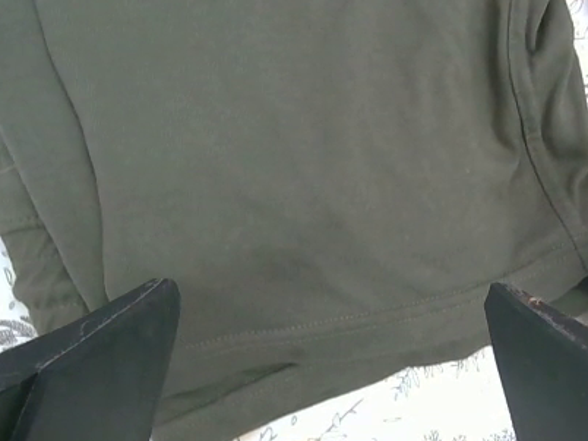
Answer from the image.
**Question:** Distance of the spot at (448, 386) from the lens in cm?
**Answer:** 25.4

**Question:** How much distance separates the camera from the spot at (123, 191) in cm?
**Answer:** 20.9

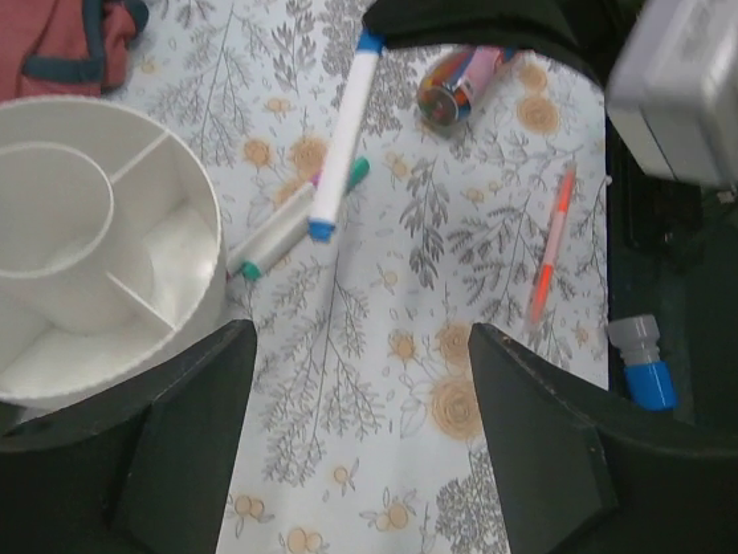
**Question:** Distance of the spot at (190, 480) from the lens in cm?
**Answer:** 9.8

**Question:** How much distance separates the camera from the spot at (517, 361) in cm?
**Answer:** 11.0

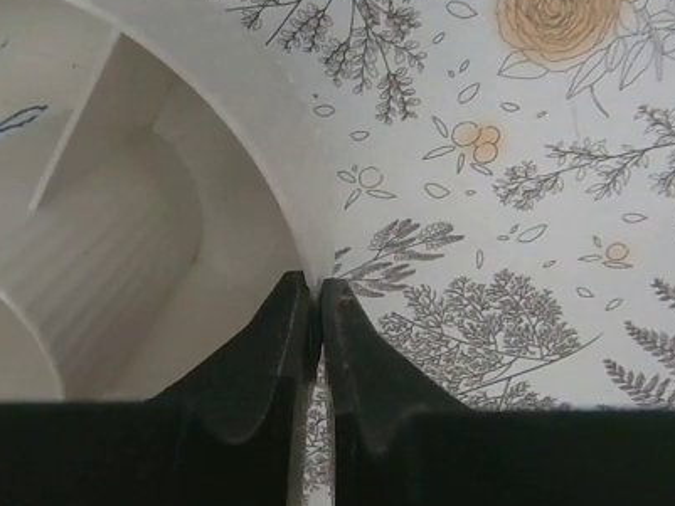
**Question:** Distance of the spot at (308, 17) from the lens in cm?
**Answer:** 21.6

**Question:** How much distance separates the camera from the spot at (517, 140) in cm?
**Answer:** 22.9

